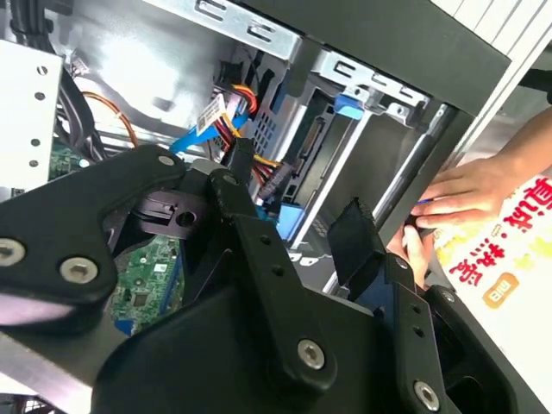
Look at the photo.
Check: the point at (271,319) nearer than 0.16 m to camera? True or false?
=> true
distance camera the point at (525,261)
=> approximately 0.613 m
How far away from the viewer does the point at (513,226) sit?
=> approximately 0.631 m
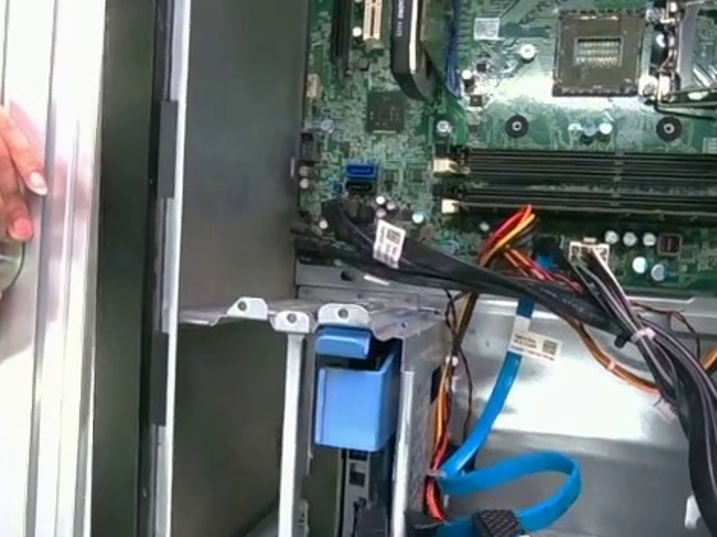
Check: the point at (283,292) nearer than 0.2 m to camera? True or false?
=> false
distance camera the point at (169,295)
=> approximately 0.205 m
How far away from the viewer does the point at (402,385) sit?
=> approximately 0.203 m
